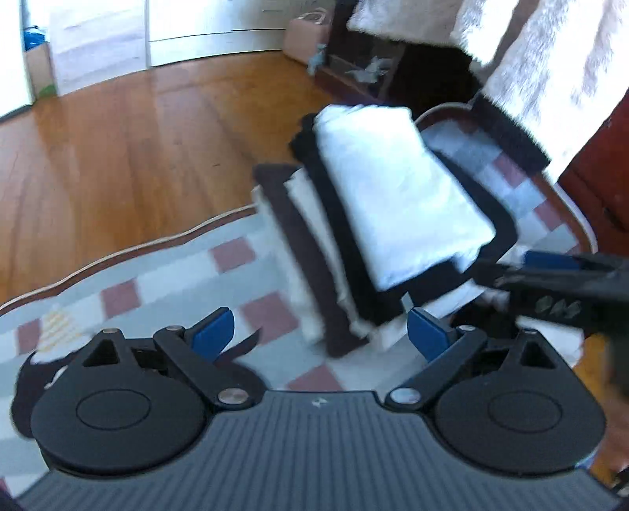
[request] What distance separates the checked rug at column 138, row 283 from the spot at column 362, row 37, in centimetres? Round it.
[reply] 112 centimetres
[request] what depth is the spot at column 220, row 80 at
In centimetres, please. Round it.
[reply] 97 centimetres
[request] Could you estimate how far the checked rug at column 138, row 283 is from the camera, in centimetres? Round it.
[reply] 43 centimetres
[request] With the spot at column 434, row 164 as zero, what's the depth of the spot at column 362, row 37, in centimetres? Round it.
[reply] 54 centimetres
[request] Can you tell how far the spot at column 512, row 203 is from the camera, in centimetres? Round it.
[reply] 47 centimetres
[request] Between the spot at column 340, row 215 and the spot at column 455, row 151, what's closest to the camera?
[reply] the spot at column 340, row 215
